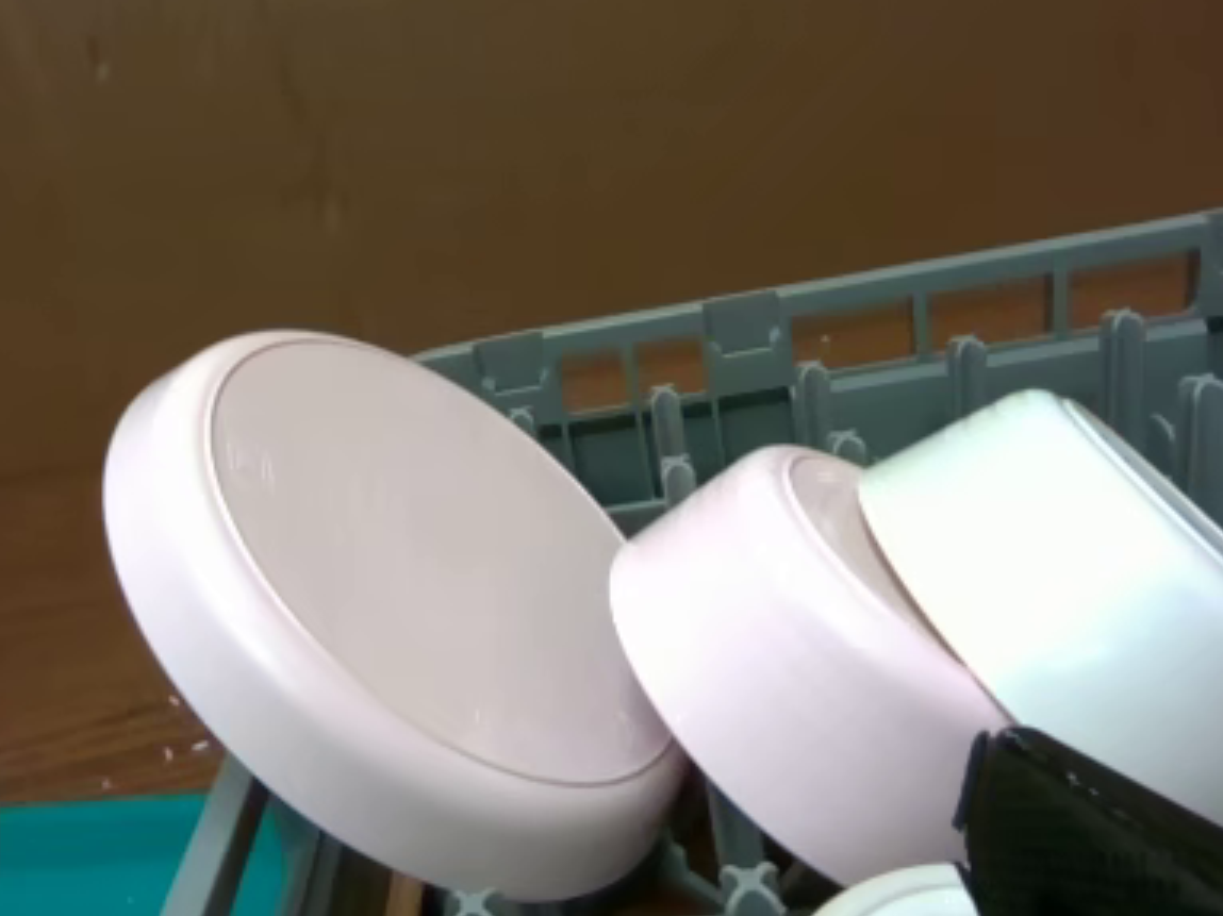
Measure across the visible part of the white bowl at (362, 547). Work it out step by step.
Real span ≈ 16.8 cm
Opposite edges: (162, 376), (641, 855)
Span in pixels = √((641 − 162)² + (855 − 376)²) = 677 px
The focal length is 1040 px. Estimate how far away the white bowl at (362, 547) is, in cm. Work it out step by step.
Depth = focal length × real span / span in pixels = 1040 × 16.8 / 677 = 25.8 cm
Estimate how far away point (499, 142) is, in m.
0.58
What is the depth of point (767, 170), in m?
0.58
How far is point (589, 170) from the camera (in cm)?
58.7
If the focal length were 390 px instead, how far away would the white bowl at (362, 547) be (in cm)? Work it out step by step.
Depth = focal length × real span / span in pixels = 390 × 16.8 / 677 = 9.7 cm
